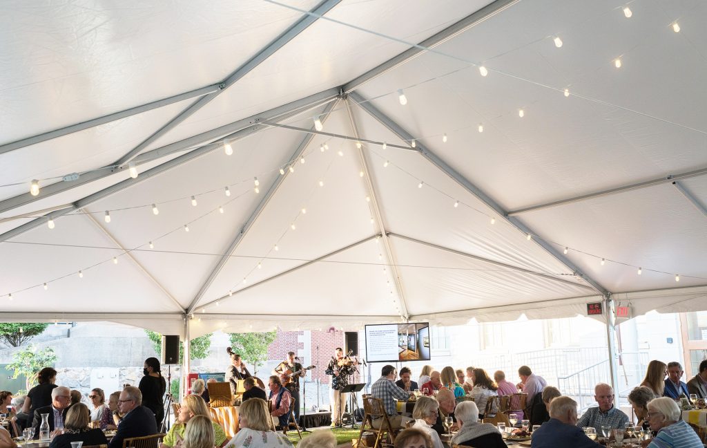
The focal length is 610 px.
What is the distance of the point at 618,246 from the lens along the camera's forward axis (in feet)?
28.6

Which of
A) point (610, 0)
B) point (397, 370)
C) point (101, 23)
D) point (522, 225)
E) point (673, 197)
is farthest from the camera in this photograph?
point (397, 370)

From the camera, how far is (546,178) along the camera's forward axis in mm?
7652

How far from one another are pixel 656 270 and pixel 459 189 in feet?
11.1

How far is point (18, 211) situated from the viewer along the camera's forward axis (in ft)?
21.6

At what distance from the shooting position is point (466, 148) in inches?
298

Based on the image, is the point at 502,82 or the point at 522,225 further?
the point at 522,225

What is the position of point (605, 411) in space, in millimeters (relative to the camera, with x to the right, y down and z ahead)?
(2175, 1620, 5293)

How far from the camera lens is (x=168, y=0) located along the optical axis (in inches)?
131

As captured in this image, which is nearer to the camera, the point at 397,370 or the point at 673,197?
the point at 673,197

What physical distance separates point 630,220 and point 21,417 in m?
8.02

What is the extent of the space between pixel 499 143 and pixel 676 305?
4.83m

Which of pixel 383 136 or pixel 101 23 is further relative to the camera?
pixel 383 136

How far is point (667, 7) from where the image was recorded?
15.3 ft

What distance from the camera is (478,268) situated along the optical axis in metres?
11.0

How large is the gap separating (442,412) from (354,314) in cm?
773

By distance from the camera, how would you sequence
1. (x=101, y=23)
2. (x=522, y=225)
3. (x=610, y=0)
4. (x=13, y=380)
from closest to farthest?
(x=101, y=23) < (x=610, y=0) < (x=522, y=225) < (x=13, y=380)

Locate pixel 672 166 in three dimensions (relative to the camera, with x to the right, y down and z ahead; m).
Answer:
(3.51, -0.63, 6.75)

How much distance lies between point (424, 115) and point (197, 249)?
447cm

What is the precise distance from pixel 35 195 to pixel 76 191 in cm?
132

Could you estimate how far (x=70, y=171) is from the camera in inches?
220

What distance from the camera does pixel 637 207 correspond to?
25.2ft

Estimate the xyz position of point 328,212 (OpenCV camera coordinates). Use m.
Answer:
(-0.39, -0.18, 9.75)
